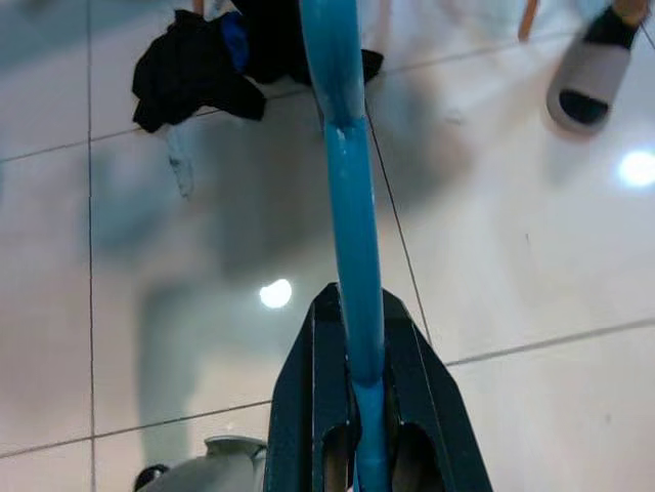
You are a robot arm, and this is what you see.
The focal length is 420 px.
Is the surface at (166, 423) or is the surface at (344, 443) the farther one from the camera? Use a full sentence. Ranking the surface at (166, 423) and the surface at (344, 443) by depth, the farther comes out as the surface at (166, 423).
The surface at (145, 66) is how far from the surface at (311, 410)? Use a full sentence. Taking depth into account, the surface at (311, 410) and the surface at (145, 66) are 1015 millimeters apart.
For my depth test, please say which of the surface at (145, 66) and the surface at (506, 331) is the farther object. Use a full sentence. Between the surface at (506, 331) and the surface at (145, 66), the one that lies farther from the camera is the surface at (145, 66).
